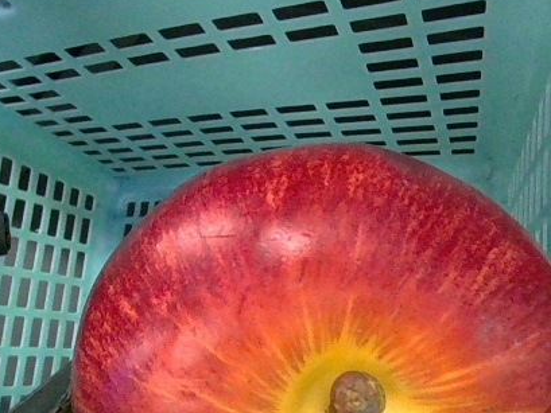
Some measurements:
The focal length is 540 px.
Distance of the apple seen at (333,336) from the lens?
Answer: The distance between the lens and the apple seen at (333,336) is 65 mm.
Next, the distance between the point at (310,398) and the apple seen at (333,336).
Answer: In the real scene, the point at (310,398) and the apple seen at (333,336) are separated by 9 mm, point to point.
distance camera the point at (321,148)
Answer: The photo places the point at (321,148) at a depth of 76 mm.
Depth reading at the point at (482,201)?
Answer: The point at (482,201) appears at a camera distance of 74 mm.
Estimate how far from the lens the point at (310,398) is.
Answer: From the viewpoint of this photo, the point at (310,398) is 66 mm away.
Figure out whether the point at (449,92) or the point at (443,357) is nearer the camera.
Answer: Between the point at (443,357) and the point at (449,92), the one more in the foreground is the point at (443,357).
